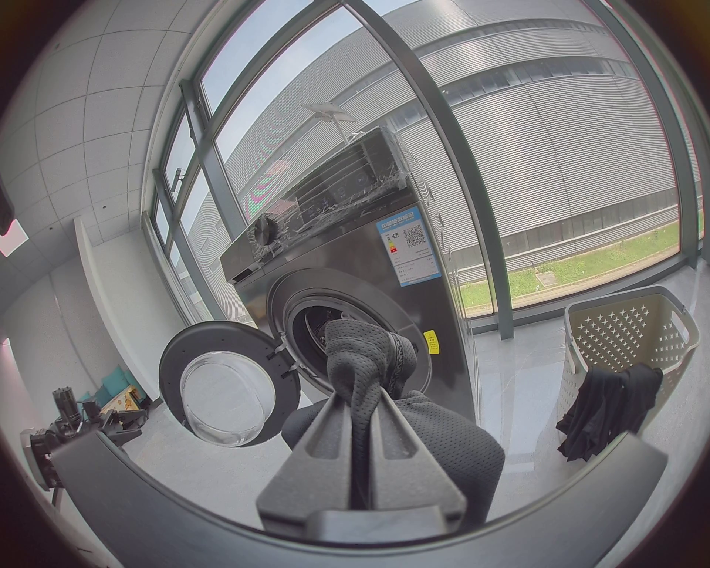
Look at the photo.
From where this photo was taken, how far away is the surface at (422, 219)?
25.2 cm
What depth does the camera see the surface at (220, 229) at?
158.9 cm
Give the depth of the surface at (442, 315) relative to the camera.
29.8 cm
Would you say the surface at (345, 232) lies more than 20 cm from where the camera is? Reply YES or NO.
YES
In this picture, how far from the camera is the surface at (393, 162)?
22.8 cm
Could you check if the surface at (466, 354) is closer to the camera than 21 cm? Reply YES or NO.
NO
